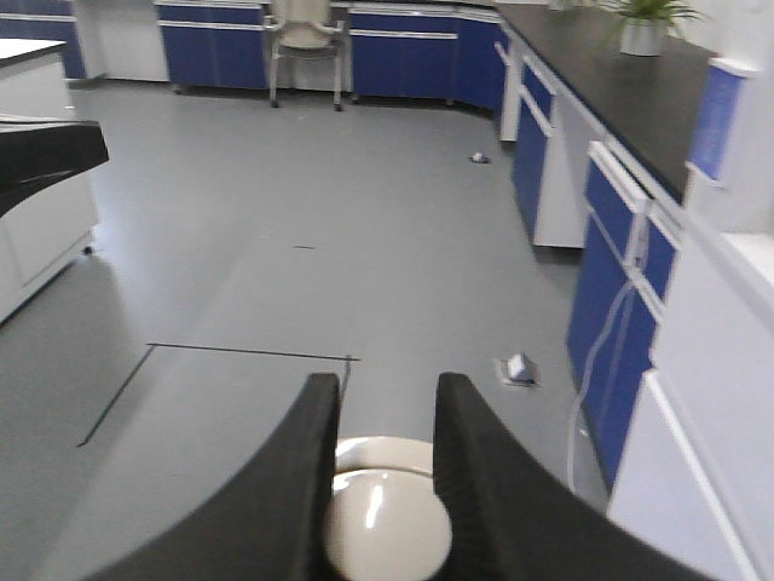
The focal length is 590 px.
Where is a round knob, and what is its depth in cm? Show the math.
Pixel: (388, 530)
Opposite edges: (330, 508), (444, 508)
Size in the image = 444 − 330 = 114 px
Actual size ≈ 1.4 cm
Depth = focal length × actual size / size in the image = 590 × 1.4 / 114 = 7.2 cm
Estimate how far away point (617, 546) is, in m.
0.064
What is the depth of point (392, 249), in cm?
239.3
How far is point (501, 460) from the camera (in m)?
0.085
